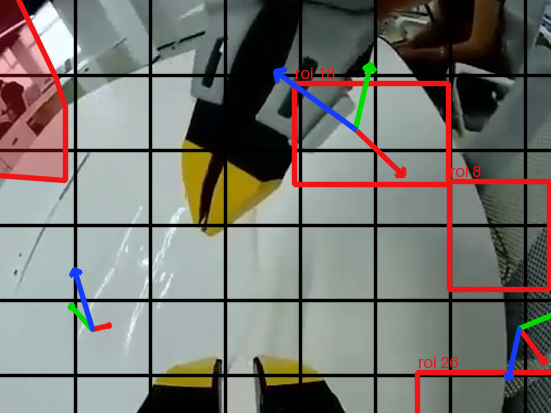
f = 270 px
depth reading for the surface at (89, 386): 6 inches.
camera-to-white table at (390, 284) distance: 7 inches.
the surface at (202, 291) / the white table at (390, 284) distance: 6 inches.
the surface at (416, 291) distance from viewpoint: 7 inches.
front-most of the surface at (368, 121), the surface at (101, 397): The surface at (101, 397).
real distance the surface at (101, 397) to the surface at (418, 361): 10 inches.
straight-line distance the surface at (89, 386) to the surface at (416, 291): 11 inches.
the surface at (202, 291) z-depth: 8 inches.
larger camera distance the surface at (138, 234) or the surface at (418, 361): The surface at (138, 234).
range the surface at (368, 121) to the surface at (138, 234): 11 inches.
